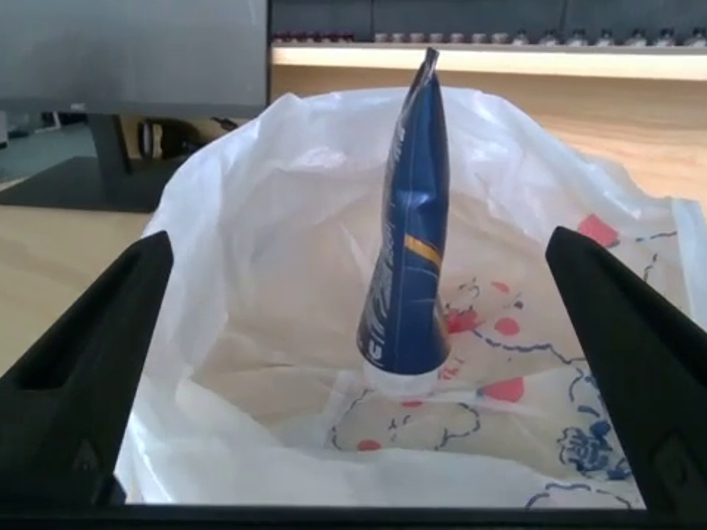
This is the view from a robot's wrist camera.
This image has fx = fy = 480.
Does the surface at [27, 56] appear closer to the camera than the surface at [58, 370] in this picture?

nope

Tell me which of the surface at [271, 52] and the surface at [231, 395] sits nearer to the lens.

the surface at [231, 395]

From the camera, how far is the surface at [259, 50]? [cm]

53.7 cm

The surface at [231, 395] is how far from the surface at [271, 52]? [cm]

41.3 cm

How much deeper does the surface at [548, 109] sit in the image than the surface at [308, 212]? [cm]

21.9 cm

